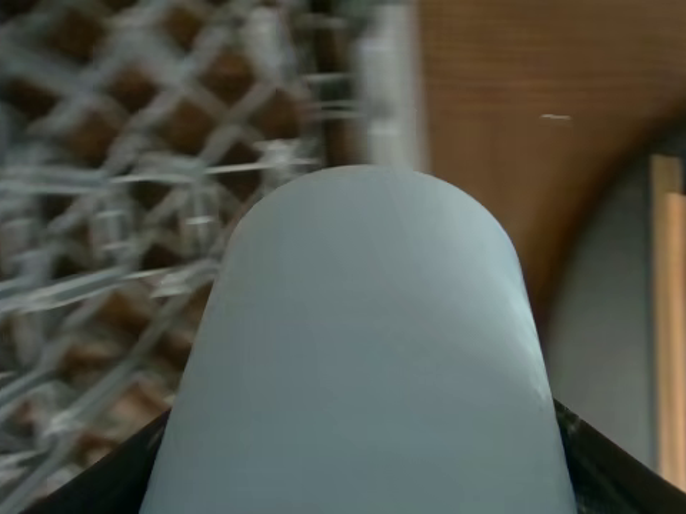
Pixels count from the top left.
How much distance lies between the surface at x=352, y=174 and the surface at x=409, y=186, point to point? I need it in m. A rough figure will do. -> 0.01
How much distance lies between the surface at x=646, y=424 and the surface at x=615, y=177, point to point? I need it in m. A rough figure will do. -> 0.18
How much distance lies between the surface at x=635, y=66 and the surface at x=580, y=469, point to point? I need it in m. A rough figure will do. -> 0.33
